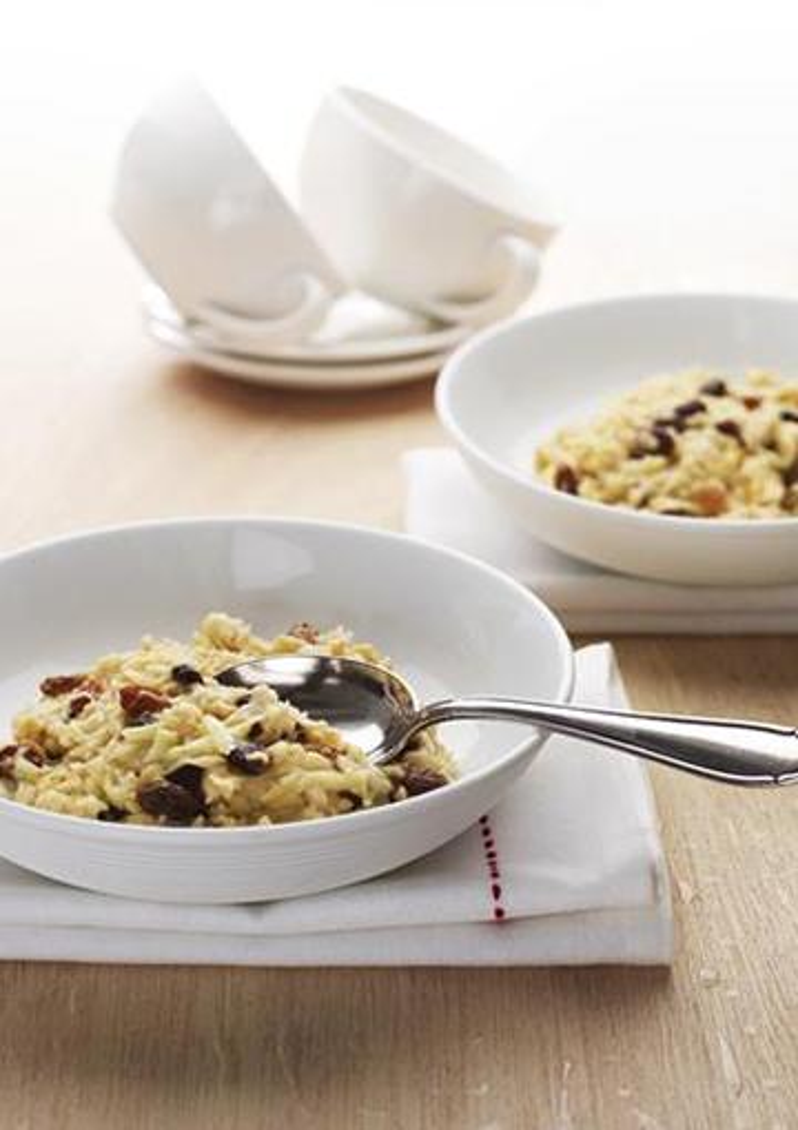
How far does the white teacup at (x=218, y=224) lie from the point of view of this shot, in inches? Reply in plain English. From where the picture was taken, the white teacup at (x=218, y=224) is about 44 in away.
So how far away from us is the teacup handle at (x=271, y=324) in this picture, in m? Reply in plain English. From the lens, the teacup handle at (x=271, y=324) is about 1.13 m away.
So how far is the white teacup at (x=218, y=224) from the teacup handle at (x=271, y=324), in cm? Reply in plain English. In the real scene, the white teacup at (x=218, y=224) and the teacup handle at (x=271, y=324) are separated by 4 cm, point to point.
